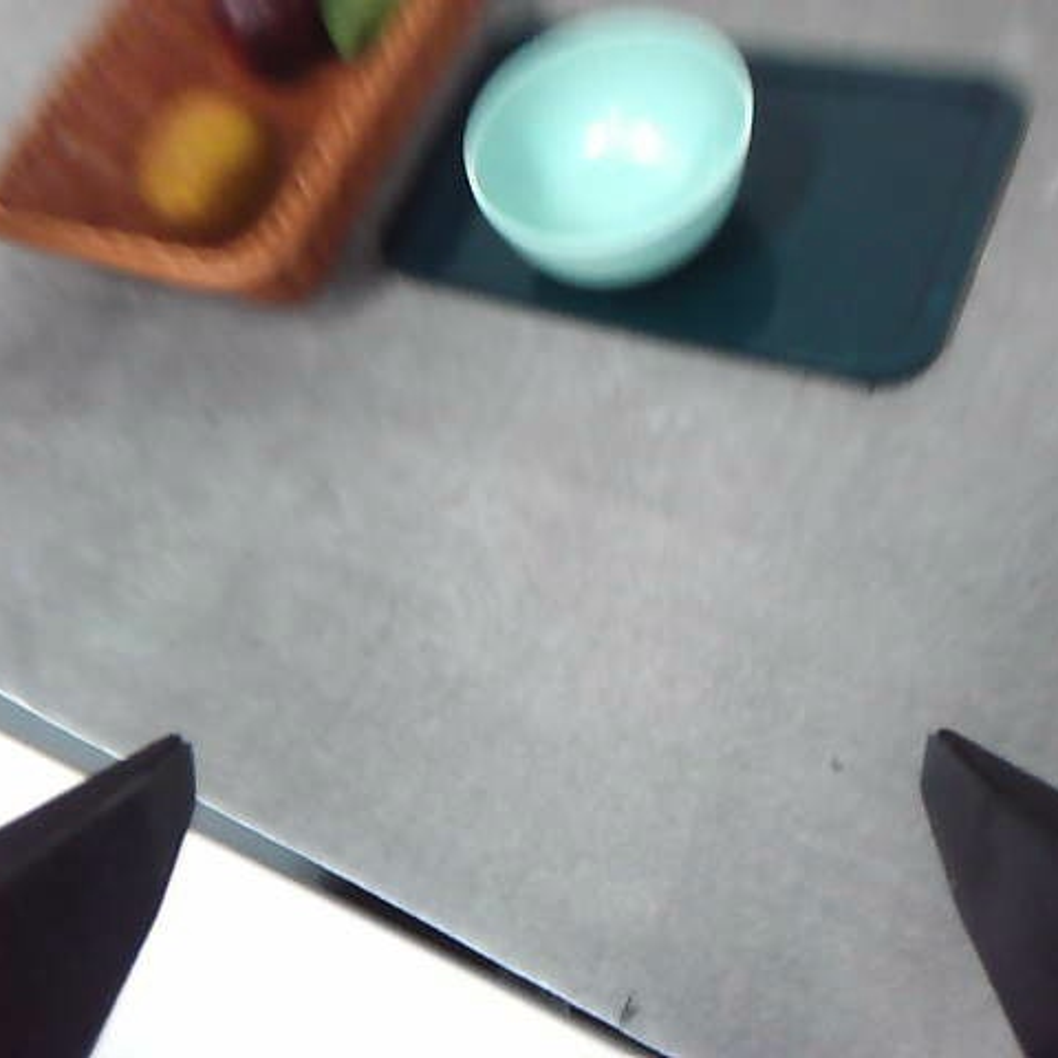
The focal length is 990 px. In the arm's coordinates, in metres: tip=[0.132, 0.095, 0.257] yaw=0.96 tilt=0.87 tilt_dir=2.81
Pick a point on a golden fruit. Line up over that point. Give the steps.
Golden fruit: at (199, 155)
Going straight down, the gripper lands at: (780, 926)
Offset right in the picture ≈ -0.229 m
Offset up in the picture ≈ 0.330 m
Picture right, in the arm's axes = (cos(yaw), sin(yaw)) = (cos(0.96), sin(0.96)) = (0.574, 0.819)
Picture up, in the arm's axes = (-sin(yaw), cos(yaw)) = (-0.819, 0.574)
Move = offset right × picture right + offset up × picture up = -0.229 × (0.574, 0.819) + 0.330 × (-0.819, 0.574) = (-0.402, 0.002) m
New position = tip + move = (0.132, 0.095) + (-0.402, 0.002) = (-0.270, 0.097) m
Distance to move = √((-0.402)² + 0.002²) = 0.402 m
Lined up before the move (within 0.02 m)? 0.402 ≥ 0.02, so no
